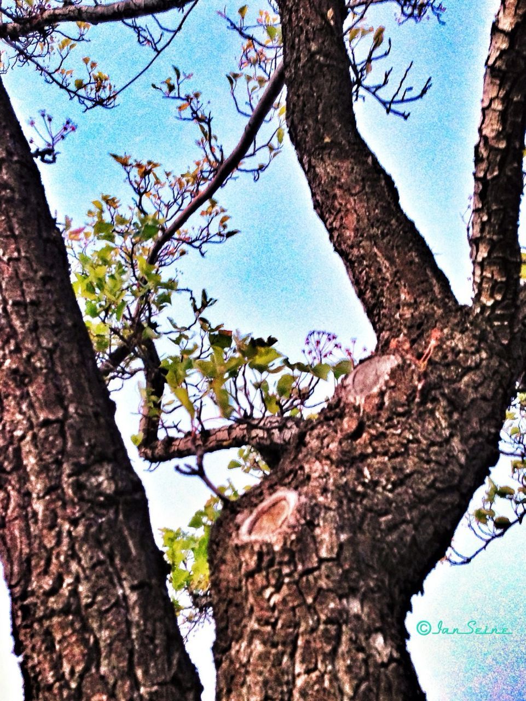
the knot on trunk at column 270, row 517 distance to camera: 120.0 cm
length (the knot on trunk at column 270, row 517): 9.0 cm
